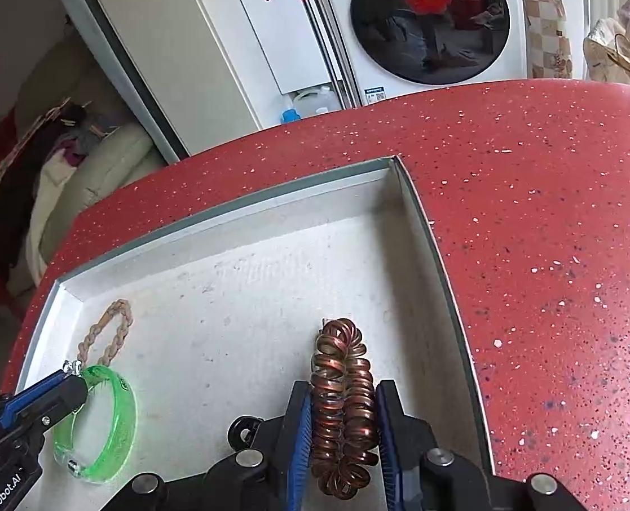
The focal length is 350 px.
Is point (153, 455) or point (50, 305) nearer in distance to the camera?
point (153, 455)

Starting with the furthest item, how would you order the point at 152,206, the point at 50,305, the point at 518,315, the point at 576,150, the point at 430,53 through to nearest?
the point at 430,53 > the point at 152,206 > the point at 50,305 > the point at 576,150 > the point at 518,315

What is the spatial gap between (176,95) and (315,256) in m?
0.907

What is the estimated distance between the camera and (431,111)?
0.889 ft

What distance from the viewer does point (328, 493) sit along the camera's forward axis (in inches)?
3.87

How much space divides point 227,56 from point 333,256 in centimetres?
83.2

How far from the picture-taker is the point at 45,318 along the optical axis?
0.221m

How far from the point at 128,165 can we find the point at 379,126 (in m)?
0.862

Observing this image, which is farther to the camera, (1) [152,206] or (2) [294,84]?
(2) [294,84]

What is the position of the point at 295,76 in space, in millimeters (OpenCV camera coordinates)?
(-76, -636, 1109)

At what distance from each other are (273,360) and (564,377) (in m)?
0.131

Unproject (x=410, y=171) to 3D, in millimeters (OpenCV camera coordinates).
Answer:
(63, -58, 223)

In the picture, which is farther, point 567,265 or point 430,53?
point 430,53

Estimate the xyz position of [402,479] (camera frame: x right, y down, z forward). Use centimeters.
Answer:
(1.8, 4.8, 6.1)

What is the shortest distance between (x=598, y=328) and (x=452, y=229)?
94 millimetres

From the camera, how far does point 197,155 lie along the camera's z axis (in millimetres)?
366

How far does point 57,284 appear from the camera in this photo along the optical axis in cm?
24.1

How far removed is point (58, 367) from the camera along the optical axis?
217mm

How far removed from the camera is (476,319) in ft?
0.461

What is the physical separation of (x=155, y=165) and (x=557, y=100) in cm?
110.9

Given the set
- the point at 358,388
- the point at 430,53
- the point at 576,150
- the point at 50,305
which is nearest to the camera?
the point at 358,388

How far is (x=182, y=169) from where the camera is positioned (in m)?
0.360

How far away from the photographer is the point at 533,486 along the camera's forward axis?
0.051 meters
